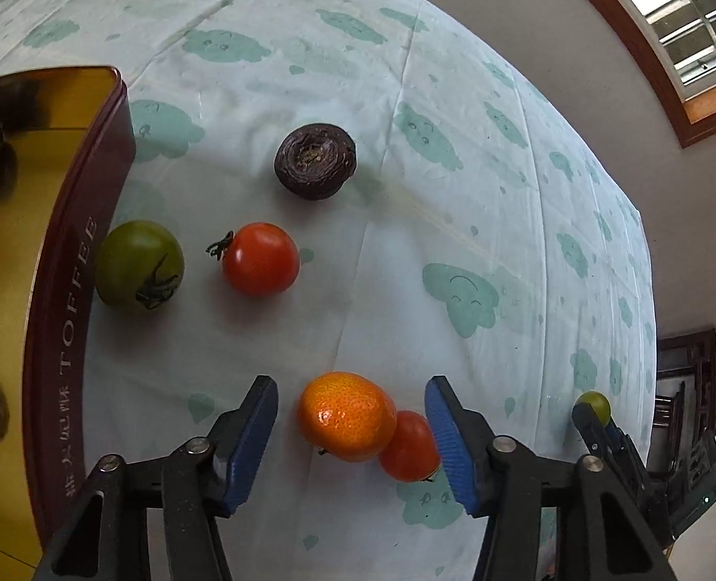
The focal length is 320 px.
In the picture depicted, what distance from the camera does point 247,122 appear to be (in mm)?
155

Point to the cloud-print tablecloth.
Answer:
[459, 197]

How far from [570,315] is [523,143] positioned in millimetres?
193

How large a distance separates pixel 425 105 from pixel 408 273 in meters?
0.155

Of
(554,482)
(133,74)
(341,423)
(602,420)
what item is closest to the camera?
(554,482)

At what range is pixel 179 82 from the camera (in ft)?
0.461

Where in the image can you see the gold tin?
[69,280]

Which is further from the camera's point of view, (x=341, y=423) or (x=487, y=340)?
(x=487, y=340)

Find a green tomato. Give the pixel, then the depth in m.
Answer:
(140, 265), 0.091 m

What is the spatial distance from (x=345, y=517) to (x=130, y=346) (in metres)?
0.127

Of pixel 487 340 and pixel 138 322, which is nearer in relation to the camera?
pixel 138 322

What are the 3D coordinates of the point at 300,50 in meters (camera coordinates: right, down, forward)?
(-0.042, -0.179, 0.187)

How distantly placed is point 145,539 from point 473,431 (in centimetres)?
9.8

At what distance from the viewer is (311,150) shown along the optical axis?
0.142 metres

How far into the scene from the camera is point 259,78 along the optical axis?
0.166 m

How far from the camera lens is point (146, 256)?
0.092 m

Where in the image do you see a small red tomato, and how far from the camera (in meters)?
[410,448], 0.123 meters

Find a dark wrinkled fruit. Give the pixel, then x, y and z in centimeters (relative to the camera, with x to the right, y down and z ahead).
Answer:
(315,159), at (-2.0, -6.2, 14.1)

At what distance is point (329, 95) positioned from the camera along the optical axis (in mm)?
185

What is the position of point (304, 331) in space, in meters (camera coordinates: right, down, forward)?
(-0.024, 0.019, 0.143)

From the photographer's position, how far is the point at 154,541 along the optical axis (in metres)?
0.086

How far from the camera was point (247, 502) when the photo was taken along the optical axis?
0.111m

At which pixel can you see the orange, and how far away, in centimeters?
(346,416), 10.6 centimeters
